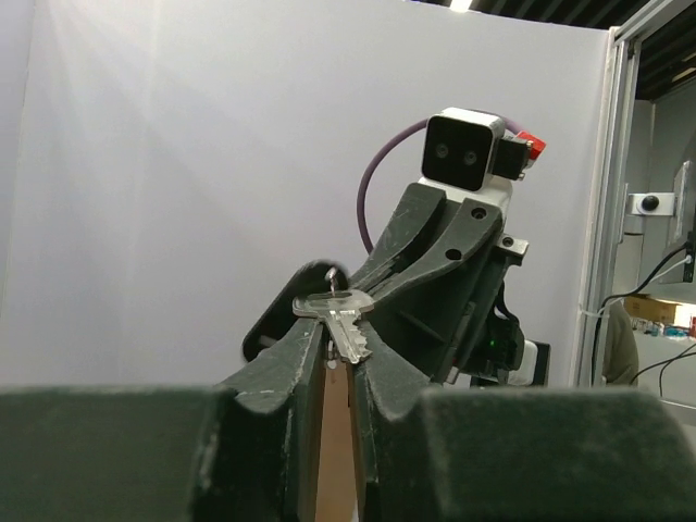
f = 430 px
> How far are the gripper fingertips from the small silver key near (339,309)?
0.6 centimeters
